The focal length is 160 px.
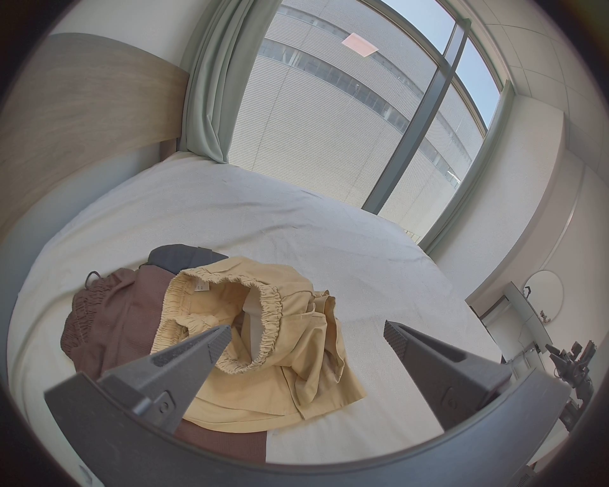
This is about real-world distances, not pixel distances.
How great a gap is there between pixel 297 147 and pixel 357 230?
0.731 meters

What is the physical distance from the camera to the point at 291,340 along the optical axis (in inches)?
7.29

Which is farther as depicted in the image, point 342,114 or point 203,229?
point 342,114

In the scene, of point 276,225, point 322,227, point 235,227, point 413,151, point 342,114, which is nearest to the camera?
point 235,227

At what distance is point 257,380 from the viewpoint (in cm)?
18.0

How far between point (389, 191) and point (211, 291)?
1.506 metres

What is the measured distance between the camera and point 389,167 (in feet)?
4.207

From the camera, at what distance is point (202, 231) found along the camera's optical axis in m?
0.380

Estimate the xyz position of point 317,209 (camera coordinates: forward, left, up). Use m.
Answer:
(0.877, -0.072, 0.188)

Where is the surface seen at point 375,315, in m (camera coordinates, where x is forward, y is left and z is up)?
(0.408, -0.195, -0.198)

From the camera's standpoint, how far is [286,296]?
189mm

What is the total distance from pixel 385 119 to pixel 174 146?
1.525 m

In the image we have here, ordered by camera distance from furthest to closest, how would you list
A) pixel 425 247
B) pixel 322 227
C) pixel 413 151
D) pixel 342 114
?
pixel 425 247 → pixel 413 151 → pixel 342 114 → pixel 322 227

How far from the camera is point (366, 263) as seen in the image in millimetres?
613

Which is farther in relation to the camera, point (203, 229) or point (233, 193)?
point (233, 193)

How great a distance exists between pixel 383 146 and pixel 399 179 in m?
0.325

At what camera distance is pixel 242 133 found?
911 mm

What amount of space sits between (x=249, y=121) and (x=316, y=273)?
1042 mm

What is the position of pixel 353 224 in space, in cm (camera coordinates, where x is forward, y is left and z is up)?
(92.5, -28.7, 11.3)

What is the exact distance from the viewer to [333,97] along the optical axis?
89.0 cm

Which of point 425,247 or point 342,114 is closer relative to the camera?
point 342,114

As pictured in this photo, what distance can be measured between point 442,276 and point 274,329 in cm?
126.5

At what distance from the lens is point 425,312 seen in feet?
1.664
